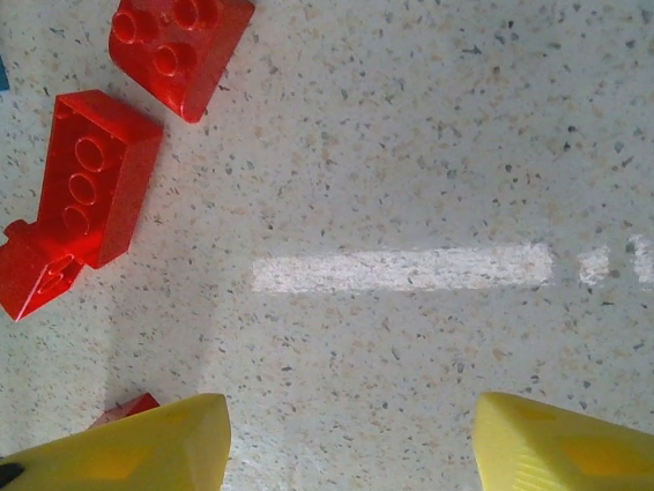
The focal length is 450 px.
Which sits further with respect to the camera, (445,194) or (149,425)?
(445,194)

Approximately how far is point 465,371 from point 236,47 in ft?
0.492

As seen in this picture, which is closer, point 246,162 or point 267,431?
point 246,162

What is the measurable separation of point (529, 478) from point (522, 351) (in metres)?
0.113

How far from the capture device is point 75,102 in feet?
0.527

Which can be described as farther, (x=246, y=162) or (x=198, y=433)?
(x=246, y=162)

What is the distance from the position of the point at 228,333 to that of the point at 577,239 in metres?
0.153

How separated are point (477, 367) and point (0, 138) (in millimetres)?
233

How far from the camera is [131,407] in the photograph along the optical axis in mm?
249

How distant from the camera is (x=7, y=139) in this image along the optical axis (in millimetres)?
208

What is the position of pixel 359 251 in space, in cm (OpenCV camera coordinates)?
(1.3, 0.2, 17.4)

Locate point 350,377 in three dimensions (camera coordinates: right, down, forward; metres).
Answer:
(0.011, 0.059, 0.203)

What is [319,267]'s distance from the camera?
0.601 ft

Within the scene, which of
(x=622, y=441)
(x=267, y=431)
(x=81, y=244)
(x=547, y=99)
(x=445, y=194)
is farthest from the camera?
(x=267, y=431)

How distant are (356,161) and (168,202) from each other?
86mm

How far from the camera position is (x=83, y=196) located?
178 mm

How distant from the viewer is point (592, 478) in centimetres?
5.7

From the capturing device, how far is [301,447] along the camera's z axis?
23.4cm

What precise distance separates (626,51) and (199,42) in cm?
12.3

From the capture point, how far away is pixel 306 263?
0.184 meters

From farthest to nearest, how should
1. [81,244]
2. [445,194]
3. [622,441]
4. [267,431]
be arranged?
1. [267,431]
2. [81,244]
3. [445,194]
4. [622,441]

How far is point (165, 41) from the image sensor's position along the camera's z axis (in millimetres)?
140

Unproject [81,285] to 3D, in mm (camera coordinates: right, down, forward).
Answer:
(-126, 21, 235)
